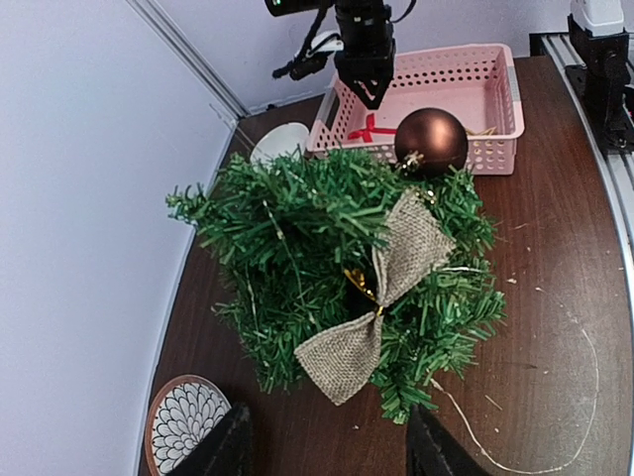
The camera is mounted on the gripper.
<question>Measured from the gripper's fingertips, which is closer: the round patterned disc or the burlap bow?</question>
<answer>The burlap bow.</answer>
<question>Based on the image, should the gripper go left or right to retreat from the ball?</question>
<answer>Left.</answer>
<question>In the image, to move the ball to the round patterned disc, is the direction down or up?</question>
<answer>Down.</answer>
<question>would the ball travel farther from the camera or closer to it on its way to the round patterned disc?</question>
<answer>Farther.</answer>
